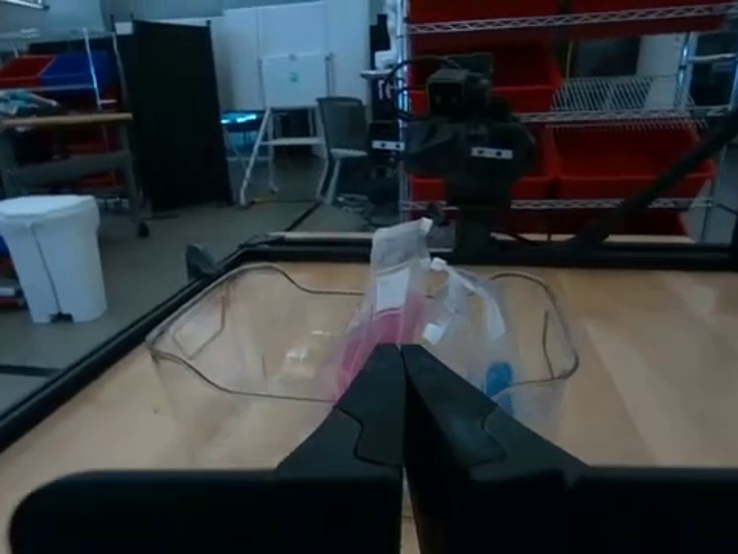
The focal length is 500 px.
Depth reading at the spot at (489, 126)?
approx. 0.55 m
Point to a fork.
not visible
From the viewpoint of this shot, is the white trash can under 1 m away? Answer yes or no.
no
